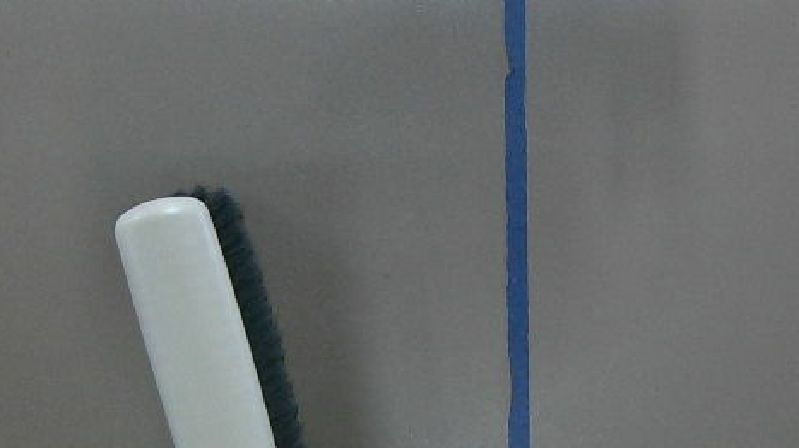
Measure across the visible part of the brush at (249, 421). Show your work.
Physical span ≈ 5.9 cm
Edge pixels: (175, 443), (296, 408)
Span in pixels = sqrt((296 - 175)^2 + (443 - 408)^2) = 126 px
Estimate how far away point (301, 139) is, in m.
0.367
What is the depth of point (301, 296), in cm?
37.2
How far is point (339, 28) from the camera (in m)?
0.364
